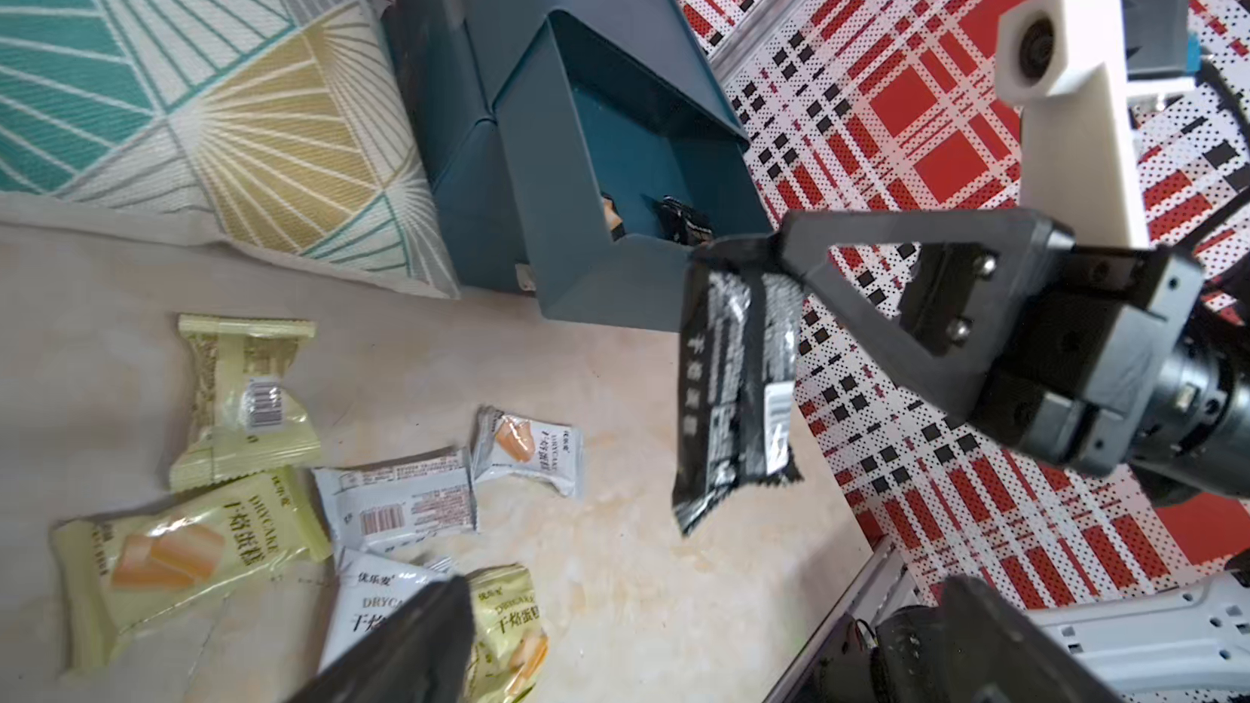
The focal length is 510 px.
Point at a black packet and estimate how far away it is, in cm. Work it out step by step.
Location: (741, 296)
Endpoints: (737, 487), (740, 238)
Span in the image = √((740 - 737)² + (487 - 238)²) = 249 px
True span ≈ 7.4 cm
Depth = focal length × true span / span in the image = 510 × 7.4 / 249 = 15.2 cm
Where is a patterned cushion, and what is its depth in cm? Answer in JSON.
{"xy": [189, 105], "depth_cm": 20.8}
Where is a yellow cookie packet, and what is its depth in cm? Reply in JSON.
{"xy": [510, 641], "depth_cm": 27.6}
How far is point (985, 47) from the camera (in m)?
0.667
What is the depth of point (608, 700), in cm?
32.7
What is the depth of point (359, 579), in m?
0.251
